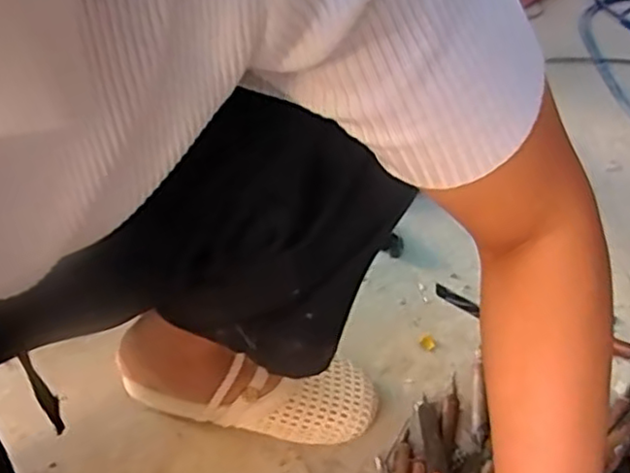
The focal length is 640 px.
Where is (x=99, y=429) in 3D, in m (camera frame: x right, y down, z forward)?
(-0.202, 0.190, 0.645)

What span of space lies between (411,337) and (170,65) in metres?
0.542

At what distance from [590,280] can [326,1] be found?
0.651ft

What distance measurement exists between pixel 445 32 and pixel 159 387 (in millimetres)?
465

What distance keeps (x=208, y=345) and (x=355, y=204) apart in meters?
0.307

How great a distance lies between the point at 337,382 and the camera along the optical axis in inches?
24.35

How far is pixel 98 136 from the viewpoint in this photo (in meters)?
0.244

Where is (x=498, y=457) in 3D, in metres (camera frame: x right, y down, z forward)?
(0.103, 0.124, 0.337)

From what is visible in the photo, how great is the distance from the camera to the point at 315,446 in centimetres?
62.0

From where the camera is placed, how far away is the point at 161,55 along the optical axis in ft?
0.755

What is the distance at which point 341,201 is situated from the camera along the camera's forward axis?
1.042ft

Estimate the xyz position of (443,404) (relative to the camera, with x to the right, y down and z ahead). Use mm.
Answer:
(134, 175, 639)

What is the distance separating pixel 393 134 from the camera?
0.268m

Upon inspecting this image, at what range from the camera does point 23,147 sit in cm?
23.4

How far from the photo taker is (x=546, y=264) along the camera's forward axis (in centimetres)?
32.3

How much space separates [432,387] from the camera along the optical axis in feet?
2.186
